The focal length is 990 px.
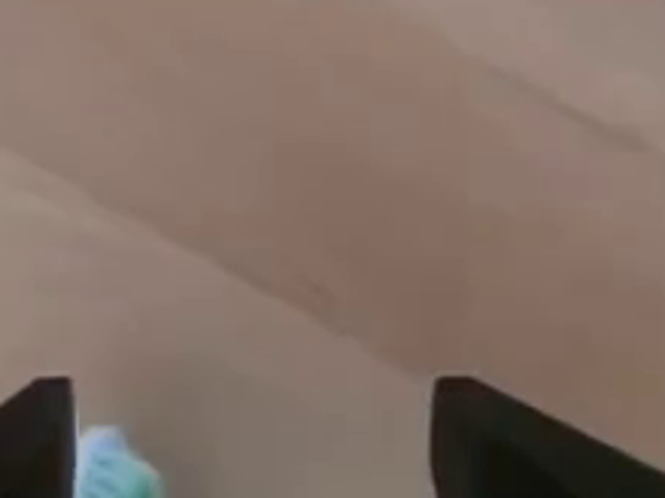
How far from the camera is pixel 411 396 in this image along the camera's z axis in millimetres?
159

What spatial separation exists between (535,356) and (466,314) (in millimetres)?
12

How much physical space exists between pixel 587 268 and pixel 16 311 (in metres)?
0.09

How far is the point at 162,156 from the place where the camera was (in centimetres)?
15.6

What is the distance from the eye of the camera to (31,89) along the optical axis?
0.507 ft

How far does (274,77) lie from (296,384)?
0.05 meters

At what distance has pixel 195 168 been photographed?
15.6cm

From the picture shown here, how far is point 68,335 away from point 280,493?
1.69 inches

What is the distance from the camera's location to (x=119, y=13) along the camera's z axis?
15.4 cm

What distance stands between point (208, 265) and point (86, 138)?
2.8 cm

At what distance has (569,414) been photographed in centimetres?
16.0

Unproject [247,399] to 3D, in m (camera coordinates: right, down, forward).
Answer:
(-0.014, 0.024, 0.158)

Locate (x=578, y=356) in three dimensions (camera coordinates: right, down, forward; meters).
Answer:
(0.037, 0.017, 0.160)

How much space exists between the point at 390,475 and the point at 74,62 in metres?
0.08

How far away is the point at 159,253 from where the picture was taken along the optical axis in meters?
0.16

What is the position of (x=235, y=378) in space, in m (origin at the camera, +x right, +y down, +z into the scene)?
(-0.016, 0.021, 0.158)

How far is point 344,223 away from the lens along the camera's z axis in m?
0.16

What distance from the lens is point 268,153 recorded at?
156mm
